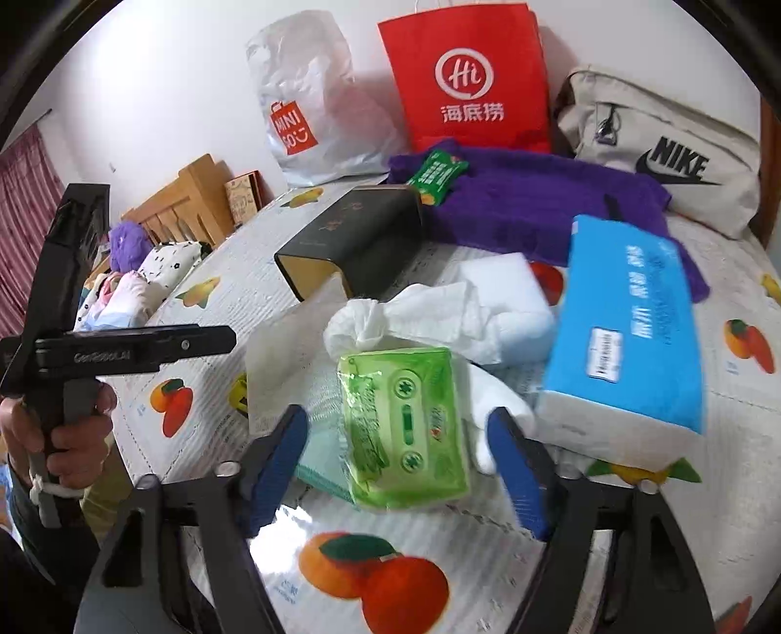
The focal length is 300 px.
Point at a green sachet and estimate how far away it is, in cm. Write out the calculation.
Position in the image: (402, 423)
Opposite edges: (345, 434), (461, 423)
Apparent size = sqrt((461 - 345)^2 + (434 - 423)^2) = 117 px
True size ≈ 5.2 cm
Depth = focal length * true size / apparent size = 300 * 5.2 / 117 = 13.3 cm
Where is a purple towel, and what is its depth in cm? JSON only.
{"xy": [513, 199], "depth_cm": 31.5}
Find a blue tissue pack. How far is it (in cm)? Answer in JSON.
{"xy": [622, 384], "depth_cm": 9.9}
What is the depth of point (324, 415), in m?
0.147
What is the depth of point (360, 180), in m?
0.466
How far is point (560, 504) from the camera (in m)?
0.061
